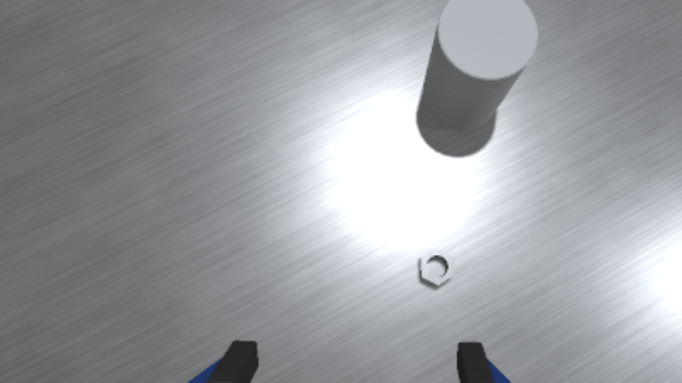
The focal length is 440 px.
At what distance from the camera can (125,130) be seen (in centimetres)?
24.8

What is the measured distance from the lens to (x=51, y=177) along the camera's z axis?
0.804 ft

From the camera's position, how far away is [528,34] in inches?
7.03

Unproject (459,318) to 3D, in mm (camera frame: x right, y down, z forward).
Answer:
(61, 64, 212)

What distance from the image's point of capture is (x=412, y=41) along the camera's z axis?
24.6 centimetres

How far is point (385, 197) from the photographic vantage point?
0.229 metres

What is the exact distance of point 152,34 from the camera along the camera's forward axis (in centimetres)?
25.8

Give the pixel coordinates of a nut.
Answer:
[447,266]

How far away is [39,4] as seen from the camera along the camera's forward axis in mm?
267

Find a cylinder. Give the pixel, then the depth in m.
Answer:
[477, 56], 0.178 m

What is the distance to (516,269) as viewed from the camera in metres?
0.215
